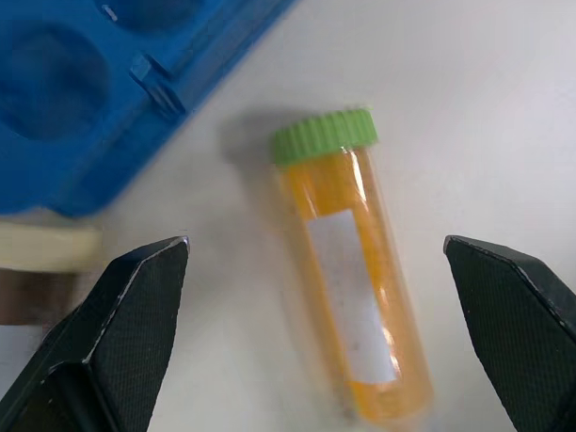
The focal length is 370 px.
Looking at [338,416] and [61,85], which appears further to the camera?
[338,416]

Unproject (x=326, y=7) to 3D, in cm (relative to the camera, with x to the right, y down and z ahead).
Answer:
(1.4, -8.0, 14.1)

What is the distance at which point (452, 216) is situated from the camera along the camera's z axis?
146mm

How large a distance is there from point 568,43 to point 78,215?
200 mm

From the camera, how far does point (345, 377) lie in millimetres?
139

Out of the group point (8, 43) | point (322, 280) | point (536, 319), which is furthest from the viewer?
point (322, 280)

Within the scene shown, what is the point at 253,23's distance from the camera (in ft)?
0.423

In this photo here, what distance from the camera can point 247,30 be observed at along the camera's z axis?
129mm

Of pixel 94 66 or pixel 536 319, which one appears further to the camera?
pixel 94 66

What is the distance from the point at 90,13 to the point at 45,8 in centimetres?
1.2

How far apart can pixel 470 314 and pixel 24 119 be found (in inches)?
4.84

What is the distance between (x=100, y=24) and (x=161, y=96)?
0.077 ft

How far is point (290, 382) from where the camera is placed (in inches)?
5.57

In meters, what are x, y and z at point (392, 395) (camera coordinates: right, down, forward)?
(0.036, 0.063, 0.130)

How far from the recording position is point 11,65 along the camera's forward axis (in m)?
0.095

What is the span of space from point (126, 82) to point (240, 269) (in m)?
0.074

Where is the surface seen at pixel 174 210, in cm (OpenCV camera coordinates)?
(-4.2, -0.2, 13.7)

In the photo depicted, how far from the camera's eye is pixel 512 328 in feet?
0.239

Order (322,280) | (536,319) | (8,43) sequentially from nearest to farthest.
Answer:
(536,319) → (8,43) → (322,280)

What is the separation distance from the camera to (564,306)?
0.063m

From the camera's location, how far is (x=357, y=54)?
143 millimetres

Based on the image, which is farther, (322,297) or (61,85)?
(322,297)
